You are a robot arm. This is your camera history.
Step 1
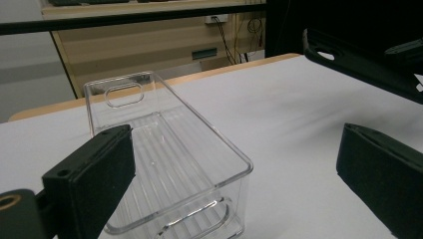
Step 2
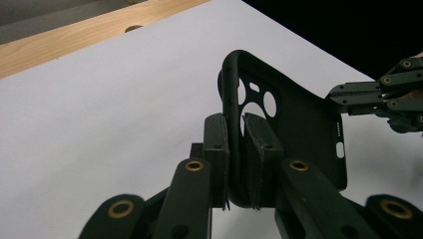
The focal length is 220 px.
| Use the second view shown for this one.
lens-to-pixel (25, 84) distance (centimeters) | 27.5 |
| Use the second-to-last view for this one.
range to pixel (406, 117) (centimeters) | 33.9 |
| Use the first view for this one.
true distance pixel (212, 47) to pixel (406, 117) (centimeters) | 146.7 |
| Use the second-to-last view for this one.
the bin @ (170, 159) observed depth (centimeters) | 26.9 |
